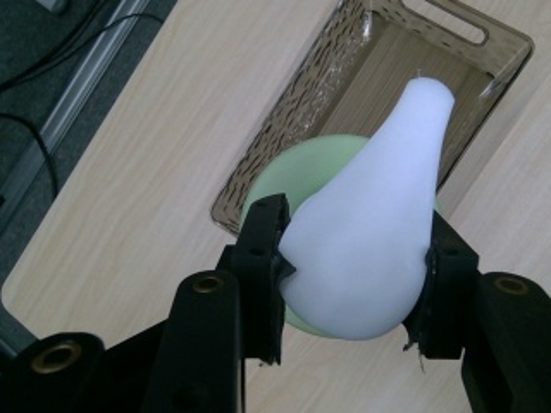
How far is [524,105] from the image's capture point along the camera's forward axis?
0.341 metres

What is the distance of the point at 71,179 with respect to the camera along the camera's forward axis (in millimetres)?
454

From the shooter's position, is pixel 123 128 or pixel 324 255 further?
pixel 123 128

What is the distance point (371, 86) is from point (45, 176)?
112.9cm

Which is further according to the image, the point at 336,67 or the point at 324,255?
the point at 336,67

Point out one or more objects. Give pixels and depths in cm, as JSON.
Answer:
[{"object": "bottle", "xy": [371, 241], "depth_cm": 8.5}, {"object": "tray", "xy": [302, 110], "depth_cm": 38.2}]

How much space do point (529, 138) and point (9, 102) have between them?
1.405 metres

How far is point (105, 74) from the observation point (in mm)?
1136

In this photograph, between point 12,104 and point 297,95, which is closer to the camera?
point 297,95

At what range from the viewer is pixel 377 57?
14.65 inches

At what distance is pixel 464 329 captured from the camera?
0.081 m

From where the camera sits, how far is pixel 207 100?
1.368ft

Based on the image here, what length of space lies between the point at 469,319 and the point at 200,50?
413 mm

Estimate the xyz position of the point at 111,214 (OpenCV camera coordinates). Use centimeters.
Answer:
(-18.7, 0.9, 44.1)

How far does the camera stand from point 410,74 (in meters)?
0.365

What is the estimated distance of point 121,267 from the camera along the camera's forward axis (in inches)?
17.19

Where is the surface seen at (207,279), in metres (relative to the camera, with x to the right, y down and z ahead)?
(-0.014, 0.015, 0.078)

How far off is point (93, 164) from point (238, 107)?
7.26 inches
